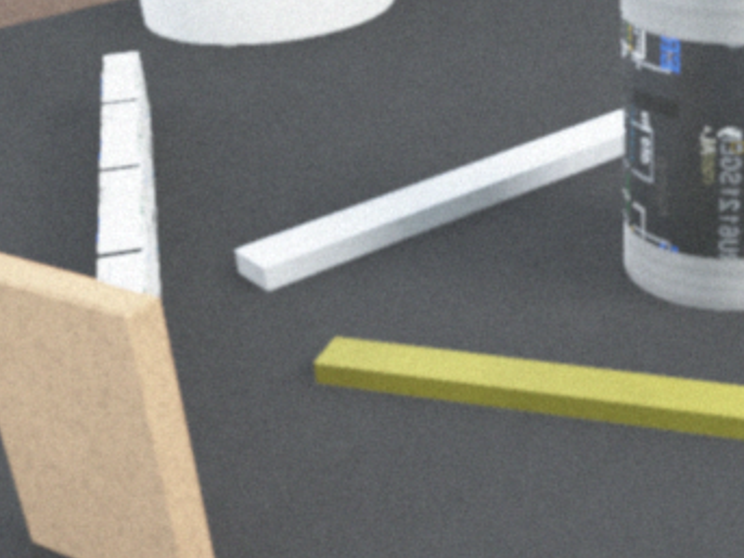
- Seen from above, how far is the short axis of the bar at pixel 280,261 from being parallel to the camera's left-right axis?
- 59 degrees
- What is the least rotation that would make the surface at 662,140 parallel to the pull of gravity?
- 0 degrees
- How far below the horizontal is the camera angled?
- 27 degrees
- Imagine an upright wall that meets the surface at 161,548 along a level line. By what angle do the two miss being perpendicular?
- 90 degrees
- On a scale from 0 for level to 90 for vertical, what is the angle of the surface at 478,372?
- 1 degree
